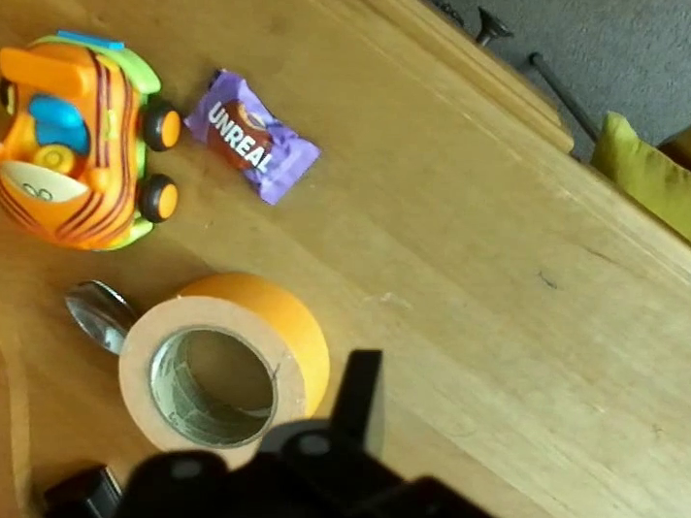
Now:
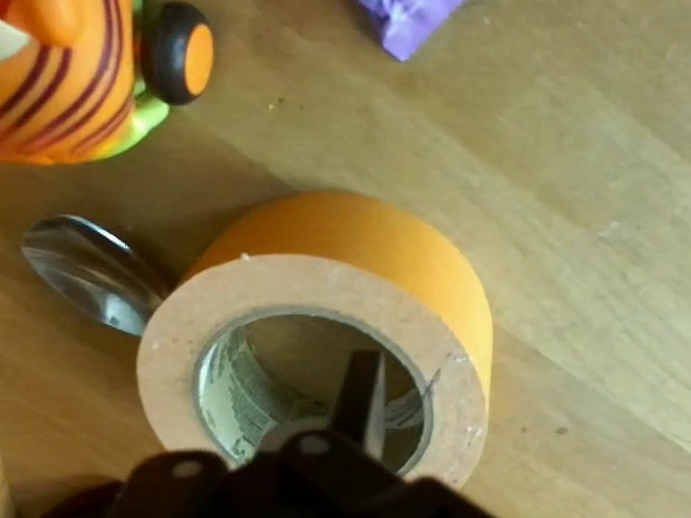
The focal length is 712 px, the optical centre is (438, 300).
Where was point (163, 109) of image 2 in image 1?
[149, 225]
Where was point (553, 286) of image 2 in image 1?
[360, 330]
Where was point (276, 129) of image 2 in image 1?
[208, 239]
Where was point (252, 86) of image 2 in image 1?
[197, 216]
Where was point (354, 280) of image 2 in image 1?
[233, 311]
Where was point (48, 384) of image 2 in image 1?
[66, 391]
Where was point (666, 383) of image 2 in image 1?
[431, 394]
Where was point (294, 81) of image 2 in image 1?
[218, 214]
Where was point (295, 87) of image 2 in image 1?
[218, 217]
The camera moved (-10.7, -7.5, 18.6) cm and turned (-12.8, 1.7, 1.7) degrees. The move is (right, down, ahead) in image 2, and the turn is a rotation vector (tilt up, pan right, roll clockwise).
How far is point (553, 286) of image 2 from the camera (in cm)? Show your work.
In image 1: (360, 330)
Lens distortion: small
Corrected for the turn = (360, 330) rotated by (12.8, -1.7, -1.7) degrees = (336, 172)
Parallax in x = 336 − 553 = -217 px
Pixels from centre = 336 − 438 = -102 px
Depth = (focal length × move right − pixels from centre × move ahead) / parallax = (712 × (-10.7) − (-102) × 18.6) / (-217) = (-7618.4 − (-1897.2)) / (-217) = -5721.2 / (-217) = 26.4 cm
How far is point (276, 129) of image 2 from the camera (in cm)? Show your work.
In image 1: (208, 239)
Lens distortion: small
Corrected for the turn = (208, 239) rotated by (12.8, -1.7, -1.7) degrees = (169, 79)
Parallax in x = 169 − 276 = -107 px
Pixels from centre = 169 − 438 = -269 px
Depth = (focal length × move right − pixels from centre × move ahead) / parallax = (712 × (-10.7) − (-269) × 18.6) / (-107) = (-7618.4 − (-5003.4)) / (-107) = -2615 / (-107) = 24.4 cm
